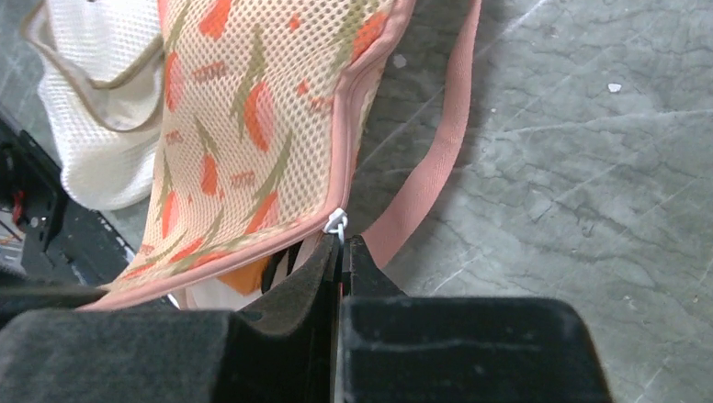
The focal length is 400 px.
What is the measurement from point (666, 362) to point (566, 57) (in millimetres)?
130

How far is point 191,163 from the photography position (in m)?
0.213

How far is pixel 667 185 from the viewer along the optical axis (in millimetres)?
152

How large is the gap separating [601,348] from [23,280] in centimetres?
23.4

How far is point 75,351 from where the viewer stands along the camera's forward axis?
3.1 cm

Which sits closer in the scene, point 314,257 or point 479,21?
point 314,257

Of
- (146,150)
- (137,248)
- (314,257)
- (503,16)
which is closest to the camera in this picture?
(314,257)

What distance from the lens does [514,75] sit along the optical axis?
178 millimetres

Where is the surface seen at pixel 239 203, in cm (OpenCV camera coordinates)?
(-5.5, 0.1, 18.6)

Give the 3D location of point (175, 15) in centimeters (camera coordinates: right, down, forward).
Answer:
(-9.1, -9.4, 19.8)

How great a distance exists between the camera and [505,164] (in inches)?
7.15

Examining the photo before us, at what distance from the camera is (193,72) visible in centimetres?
19.4

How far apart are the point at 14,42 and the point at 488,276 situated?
0.533 m

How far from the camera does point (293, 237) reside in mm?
144

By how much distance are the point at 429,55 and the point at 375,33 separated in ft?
0.183

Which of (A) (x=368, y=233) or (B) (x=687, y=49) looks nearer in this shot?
(B) (x=687, y=49)

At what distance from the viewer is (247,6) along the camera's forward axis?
0.173 m

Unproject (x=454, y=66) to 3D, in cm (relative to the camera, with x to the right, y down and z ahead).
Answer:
(4.7, -6.5, 18.8)

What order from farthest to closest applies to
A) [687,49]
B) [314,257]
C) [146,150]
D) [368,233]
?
[146,150] → [368,233] → [687,49] → [314,257]

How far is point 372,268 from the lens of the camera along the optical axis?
0.104 m

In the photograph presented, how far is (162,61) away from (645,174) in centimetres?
28.8

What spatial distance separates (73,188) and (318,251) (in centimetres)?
26.4

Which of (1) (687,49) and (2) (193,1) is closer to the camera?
(1) (687,49)
